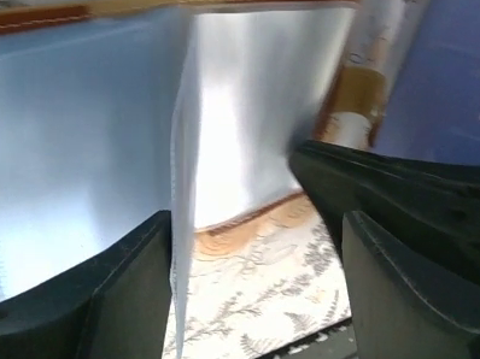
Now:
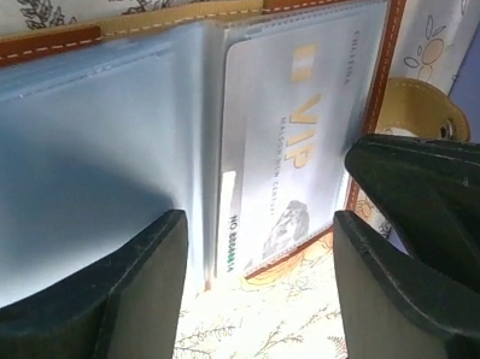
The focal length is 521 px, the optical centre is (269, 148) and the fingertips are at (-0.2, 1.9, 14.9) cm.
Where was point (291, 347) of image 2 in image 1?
[248, 319]
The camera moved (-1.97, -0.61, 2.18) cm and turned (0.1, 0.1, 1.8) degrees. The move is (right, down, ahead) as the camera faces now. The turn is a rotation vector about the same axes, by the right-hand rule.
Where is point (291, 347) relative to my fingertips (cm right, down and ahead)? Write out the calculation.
Same point in image 1: (248, 319)
Lens distortion: small
Without the rotation = (248, 319) rotated by (-0.1, -0.1, -1.8) degrees = (252, 321)
Disparity in x = 252 - 291 = -39 px
Pixels from centre = 252 - 269 = -17 px
Depth = (focal length * move right - pixels from centre * move ahead) / disparity = (521 * (-1.97) - (-17) * 2.18) / (-39) = (-1026.37 - (-37.06)) / (-39) = -989.31 / (-39) = 25.4 cm
Right of the camera = (x - centre x) * depth / focal length = (291 - 269) * 25.4 / 521 = 1.1 cm
Down from the camera = (y - centre y) * depth / focal length = (347 - 148) * 25.4 / 521 = 9.7 cm
From the fingertips = (right, down, depth) - fingertips = (1.1, 9.7, 25.4) - (-0.2, 1.9, 14.9) = (1.3, 7.8, 10.5) cm
Between the fingers? no
